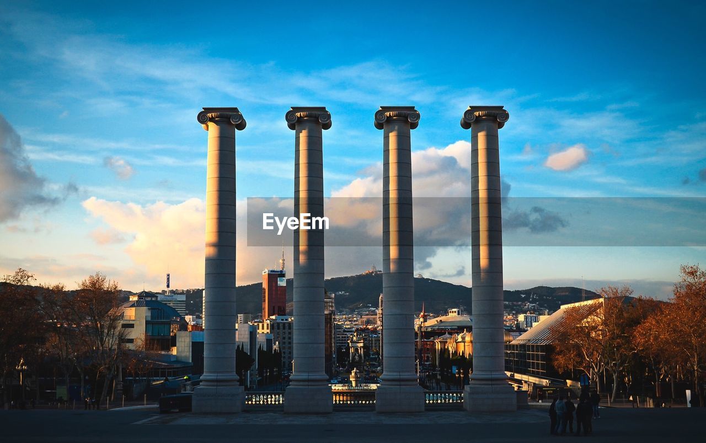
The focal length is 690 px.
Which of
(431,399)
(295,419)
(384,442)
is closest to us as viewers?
(384,442)

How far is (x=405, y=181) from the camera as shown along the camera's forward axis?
173 feet

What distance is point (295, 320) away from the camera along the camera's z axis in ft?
169

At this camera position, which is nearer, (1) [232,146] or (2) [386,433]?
(2) [386,433]

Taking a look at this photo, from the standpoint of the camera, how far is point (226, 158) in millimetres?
52500

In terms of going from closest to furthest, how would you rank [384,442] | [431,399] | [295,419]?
[384,442] < [295,419] < [431,399]

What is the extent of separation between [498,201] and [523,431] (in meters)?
18.5

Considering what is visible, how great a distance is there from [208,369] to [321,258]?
11586 millimetres

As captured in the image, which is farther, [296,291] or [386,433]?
[296,291]

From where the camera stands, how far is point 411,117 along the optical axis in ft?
175

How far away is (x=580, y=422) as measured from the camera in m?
39.1

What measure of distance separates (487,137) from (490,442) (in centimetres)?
2524

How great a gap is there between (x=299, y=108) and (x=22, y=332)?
42919mm

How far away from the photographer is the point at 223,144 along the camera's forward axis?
2072 inches

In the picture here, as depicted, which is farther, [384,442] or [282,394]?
[282,394]

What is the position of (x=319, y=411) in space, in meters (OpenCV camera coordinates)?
(-2.46, 13.76, 50.47)

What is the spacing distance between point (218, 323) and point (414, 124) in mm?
21114

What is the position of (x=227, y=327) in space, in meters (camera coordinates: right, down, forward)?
(-9.25, 7.79, 51.22)

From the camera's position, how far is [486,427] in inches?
1678

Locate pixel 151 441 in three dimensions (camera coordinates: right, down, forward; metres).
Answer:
(-10.51, 11.49, 36.31)

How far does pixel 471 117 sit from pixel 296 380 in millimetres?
23921

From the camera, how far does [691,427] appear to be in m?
40.9

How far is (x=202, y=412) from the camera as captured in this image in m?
50.0
